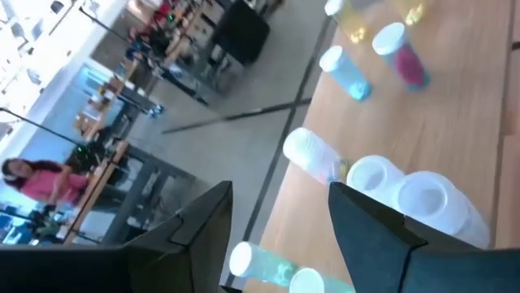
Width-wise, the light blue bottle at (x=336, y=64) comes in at 2.3 cm.
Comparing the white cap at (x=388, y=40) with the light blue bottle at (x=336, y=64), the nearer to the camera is the white cap.
